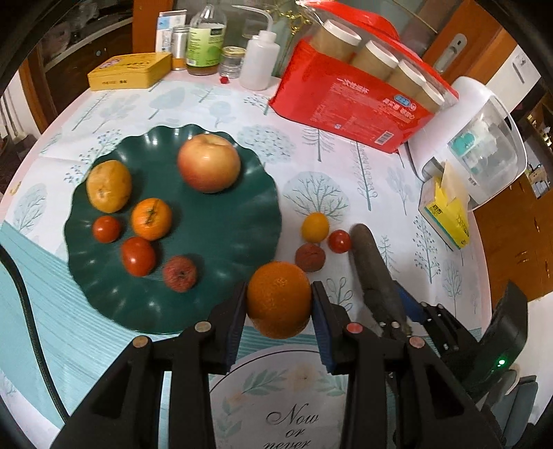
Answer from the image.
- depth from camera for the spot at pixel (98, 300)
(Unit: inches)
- 5.3 in
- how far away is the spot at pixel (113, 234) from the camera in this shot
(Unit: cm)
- 16.7 cm
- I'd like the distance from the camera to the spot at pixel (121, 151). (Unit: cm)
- 20.1 cm
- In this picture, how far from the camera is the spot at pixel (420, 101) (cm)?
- 25.0 cm
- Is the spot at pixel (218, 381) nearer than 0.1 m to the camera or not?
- no
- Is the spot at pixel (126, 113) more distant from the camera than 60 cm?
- no
